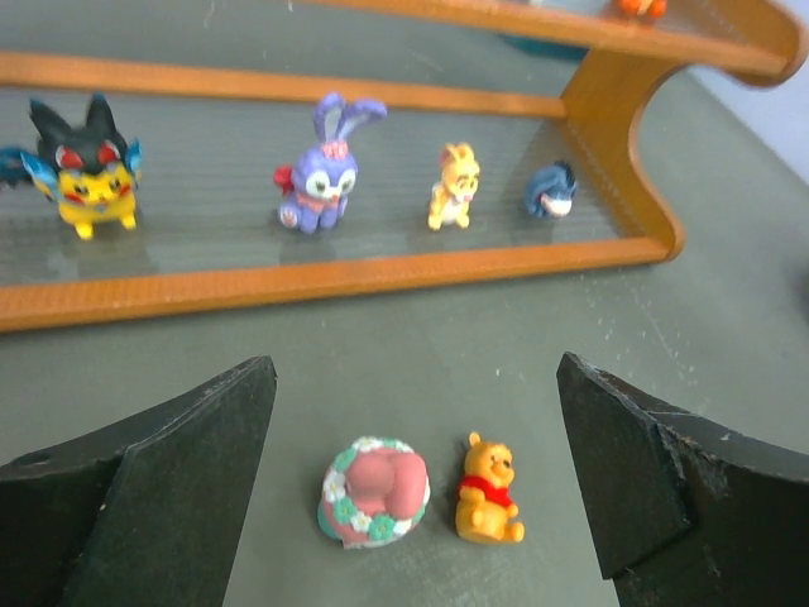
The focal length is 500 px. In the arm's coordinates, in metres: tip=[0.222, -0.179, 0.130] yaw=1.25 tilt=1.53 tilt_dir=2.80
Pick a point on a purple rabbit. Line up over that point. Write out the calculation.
Purple rabbit: pixel (324, 171)
Spot straight below the gripper: (365, 445)
Gap right in the picture: about -0.036 m
Gap up in the picture: about 0.139 m
Picture right, in the arm's axes = (cos(yaw), sin(yaw)) = (cos(1.25), sin(1.25)) = (0.315, 0.949)
Picture up, in the arm's axes = (-sin(yaw), cos(yaw)) = (-0.949, 0.315)
Move = gap right * picture right + gap up * picture up = -0.036 * (0.315, 0.949) + 0.139 * (-0.949, 0.315) = (-0.143, 0.010) m
New position = tip + move = (0.222, -0.179) + (-0.143, 0.010) = (0.079, -0.169) m
Distance to move = sqrt((-0.143)^2 + 0.010^2) = 0.143 m
Already lined up (within 0.02 m)? 0.143 >= 0.02, so no
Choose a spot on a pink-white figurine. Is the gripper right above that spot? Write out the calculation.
Pink-white figurine: pixel (376, 492)
Spot straight below the gripper: (365, 445)
Gap right in the picture: about 0.002 m
Gap up in the picture: about -0.022 m
Picture right, in the arm's axes = (cos(yaw), sin(yaw)) = (cos(1.25), sin(1.25)) = (0.315, 0.949)
Picture up, in the arm's axes = (-sin(yaw), cos(yaw)) = (-0.949, 0.315)
Move = gap right * picture right + gap up * picture up = 0.002 * (0.315, 0.949) + (-0.022) * (-0.949, 0.315) = (0.022, -0.005) m
New position = tip + move = (0.222, -0.179) + (0.022, -0.005) = (0.244, -0.184) m
Distance to move = sqrt(0.022^2 + (-0.005)^2) = 0.023 m
Lined up (within 0.02 m)? 0.023 >= 0.02, so no
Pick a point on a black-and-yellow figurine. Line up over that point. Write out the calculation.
Black-and-yellow figurine: pixel (79, 171)
Spot straight below the gripper: (365, 445)
Gap right in the picture: about -0.138 m
Gap up in the picture: about 0.099 m
Picture right, in the arm's axes = (cos(yaw), sin(yaw)) = (cos(1.25), sin(1.25)) = (0.315, 0.949)
Picture up, in the arm's axes = (-sin(yaw), cos(yaw)) = (-0.949, 0.315)
Move = gap right * picture right + gap up * picture up = -0.138 * (0.315, 0.949) + 0.099 * (-0.949, 0.315) = (-0.137, -0.100) m
New position = tip + move = (0.222, -0.179) + (-0.137, -0.100) = (0.085, -0.279) m
Distance to move = sqrt((-0.137)^2 + (-0.100)^2) = 0.170 m
Already lined up (within 0.02 m)? 0.170 >= 0.02, so no
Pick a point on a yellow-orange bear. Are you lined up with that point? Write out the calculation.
Yellow-orange bear: pixel (487, 505)
Spot straight below the gripper: (365, 445)
Gap right in the picture: about 0.065 m
Gap up in the picture: about -0.010 m
Picture right, in the arm's axes = (cos(yaw), sin(yaw)) = (cos(1.25), sin(1.25)) = (0.315, 0.949)
Picture up, in the arm's axes = (-sin(yaw), cos(yaw)) = (-0.949, 0.315)
Move = gap right * picture right + gap up * picture up = 0.065 * (0.315, 0.949) + (-0.010) * (-0.949, 0.315) = (0.030, 0.059) m
New position = tip + move = (0.222, -0.179) + (0.030, 0.059) = (0.252, -0.120) m
Distance to move = sqrt(0.030^2 + 0.059^2) = 0.066 m
Lined up (within 0.02 m)? 0.066 >= 0.02, so no
